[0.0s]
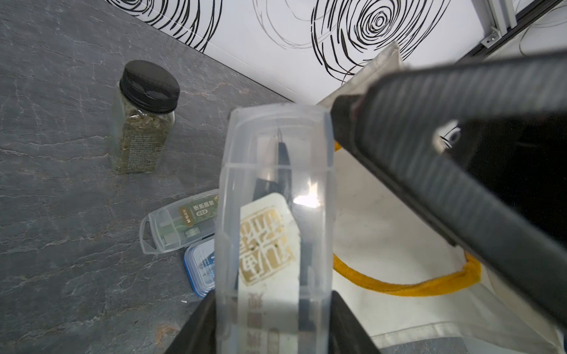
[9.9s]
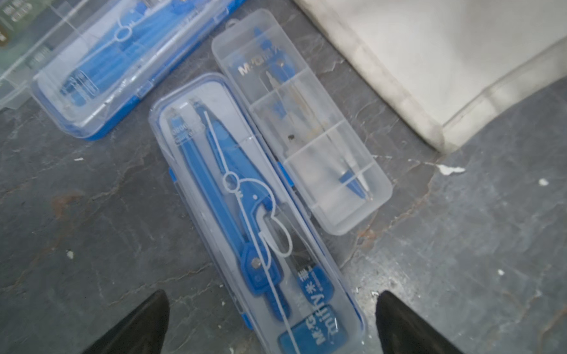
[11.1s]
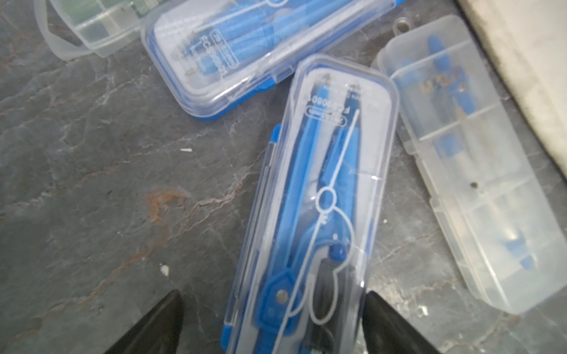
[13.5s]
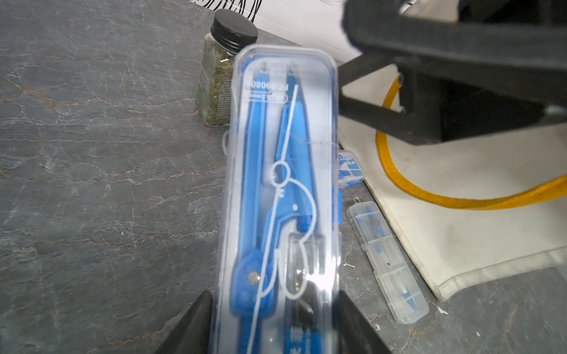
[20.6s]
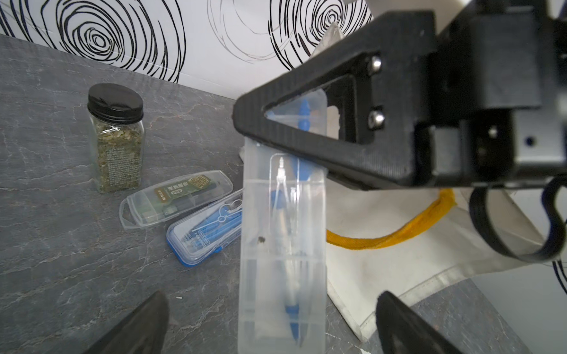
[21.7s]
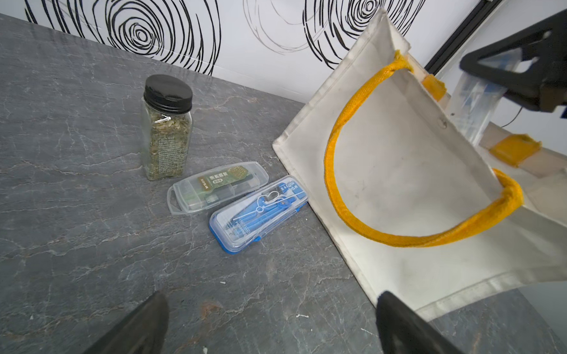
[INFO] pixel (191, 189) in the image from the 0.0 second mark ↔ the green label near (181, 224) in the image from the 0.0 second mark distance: 5.6 centimeters
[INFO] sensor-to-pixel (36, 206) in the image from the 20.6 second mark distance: 19.4 centimeters
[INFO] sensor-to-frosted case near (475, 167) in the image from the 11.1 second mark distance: 10.2 centimeters
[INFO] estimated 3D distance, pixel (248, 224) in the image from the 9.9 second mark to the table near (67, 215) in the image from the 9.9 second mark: 11.1 centimeters
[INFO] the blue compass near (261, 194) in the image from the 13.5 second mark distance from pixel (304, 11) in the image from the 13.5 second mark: 53.7 centimeters
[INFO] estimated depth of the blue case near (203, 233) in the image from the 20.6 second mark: 24.3 centimeters
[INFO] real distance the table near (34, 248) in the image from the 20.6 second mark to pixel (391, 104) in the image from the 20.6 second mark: 28.3 centimeters
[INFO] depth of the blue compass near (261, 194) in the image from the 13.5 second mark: 8.8 centimeters
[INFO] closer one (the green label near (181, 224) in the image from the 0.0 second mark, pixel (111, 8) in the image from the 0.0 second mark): the green label near (181, 224) in the image from the 0.0 second mark
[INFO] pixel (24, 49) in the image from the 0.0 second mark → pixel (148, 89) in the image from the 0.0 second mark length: 19.0 centimeters
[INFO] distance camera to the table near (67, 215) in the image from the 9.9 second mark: 12.2 centimeters
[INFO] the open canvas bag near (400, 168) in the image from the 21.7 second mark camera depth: 28.9 centimeters
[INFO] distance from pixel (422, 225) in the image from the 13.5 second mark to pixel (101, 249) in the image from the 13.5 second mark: 36.0 centimeters
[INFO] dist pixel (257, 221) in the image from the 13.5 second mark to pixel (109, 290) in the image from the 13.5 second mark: 13.7 centimeters
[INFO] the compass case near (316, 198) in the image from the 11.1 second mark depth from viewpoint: 8.9 centimeters
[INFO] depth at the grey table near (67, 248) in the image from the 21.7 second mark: 17.5 centimeters
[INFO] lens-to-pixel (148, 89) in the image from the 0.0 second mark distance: 16.1 centimeters
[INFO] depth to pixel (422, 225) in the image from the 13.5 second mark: 30.7 centimeters
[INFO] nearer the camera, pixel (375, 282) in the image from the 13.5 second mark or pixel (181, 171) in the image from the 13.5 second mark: pixel (181, 171) in the image from the 13.5 second mark
